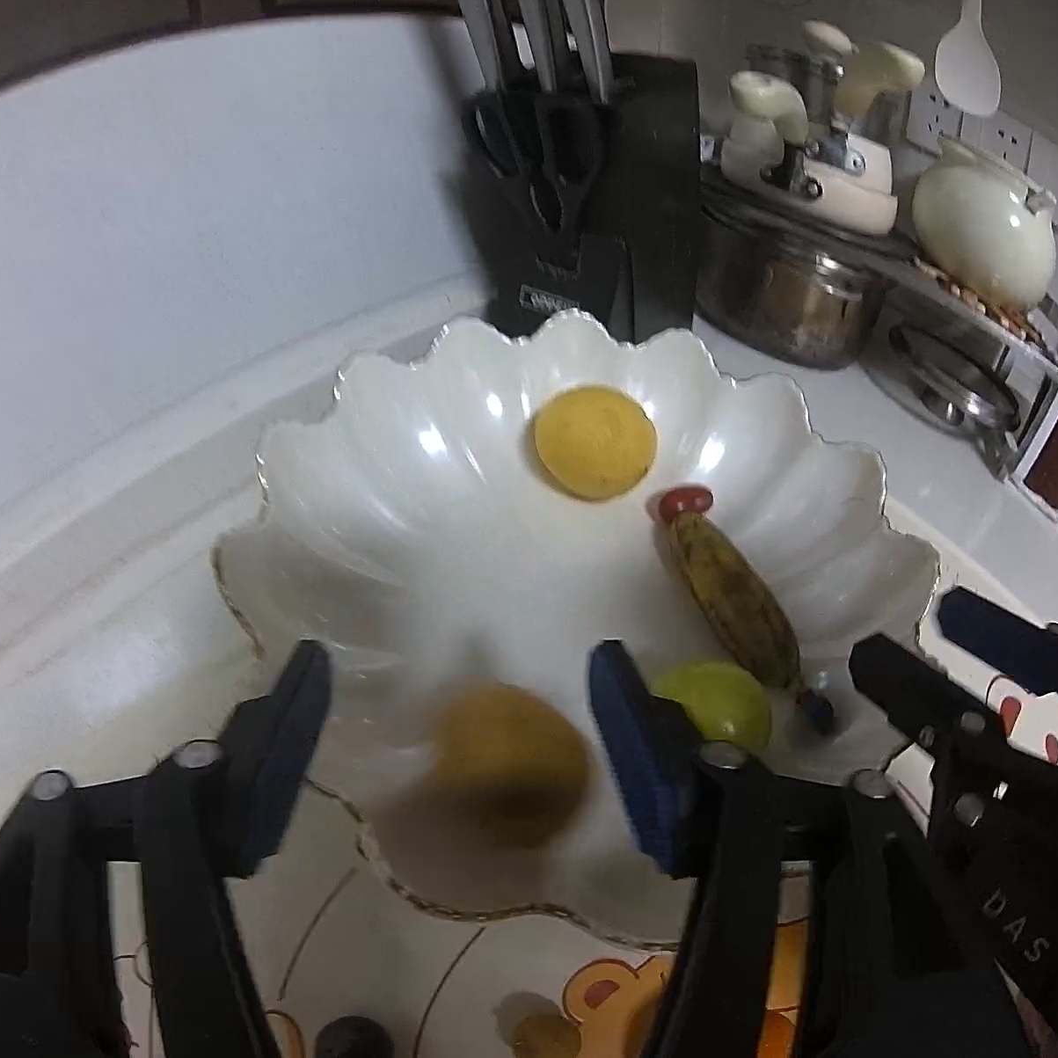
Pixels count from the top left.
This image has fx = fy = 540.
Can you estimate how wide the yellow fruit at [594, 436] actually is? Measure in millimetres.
54 mm

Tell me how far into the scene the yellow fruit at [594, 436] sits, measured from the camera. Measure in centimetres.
24.2 cm

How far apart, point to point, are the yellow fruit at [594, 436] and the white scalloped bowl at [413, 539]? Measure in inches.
3.8 in

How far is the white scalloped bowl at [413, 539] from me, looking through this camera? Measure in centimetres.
25.4 cm

